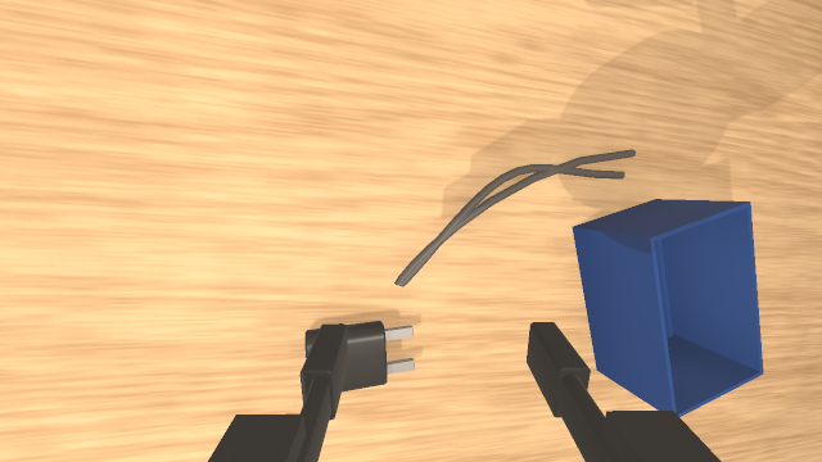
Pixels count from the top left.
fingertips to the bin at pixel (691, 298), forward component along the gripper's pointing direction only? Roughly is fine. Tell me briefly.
Close to 0.13 meters.
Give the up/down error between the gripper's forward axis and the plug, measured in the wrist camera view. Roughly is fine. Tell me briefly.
Just 0.05 meters down.
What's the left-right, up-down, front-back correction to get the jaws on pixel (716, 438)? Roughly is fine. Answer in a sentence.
I'd say 0.27 meters to the right, 0.20 meters down and 0.14 meters forward.
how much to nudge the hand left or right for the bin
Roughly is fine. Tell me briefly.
Just about 0.20 meters to the right.
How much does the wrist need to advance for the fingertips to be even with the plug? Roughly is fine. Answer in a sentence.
It's 0.07 meters.
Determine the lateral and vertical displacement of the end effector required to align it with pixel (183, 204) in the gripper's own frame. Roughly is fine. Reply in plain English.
Needs 0.13 meters to the left and 0.03 meters up to point at pixel (183, 204).
